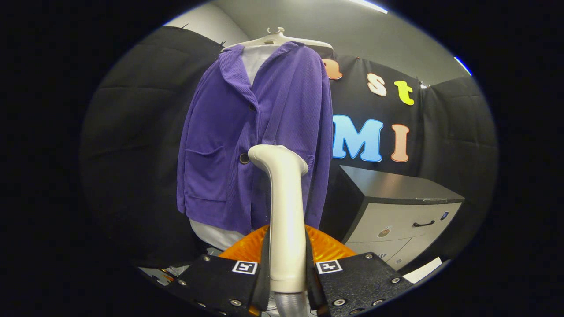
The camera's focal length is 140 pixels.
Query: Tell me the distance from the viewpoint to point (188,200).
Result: 31.6 cm.
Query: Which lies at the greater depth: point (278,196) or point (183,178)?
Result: Point (183,178).
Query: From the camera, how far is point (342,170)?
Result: 47.2 cm.
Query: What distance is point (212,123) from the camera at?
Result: 29.2 cm.
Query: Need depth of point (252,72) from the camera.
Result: 28.4 cm.
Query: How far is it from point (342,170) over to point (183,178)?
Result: 49.7 cm.
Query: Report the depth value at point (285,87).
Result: 25.6 cm.
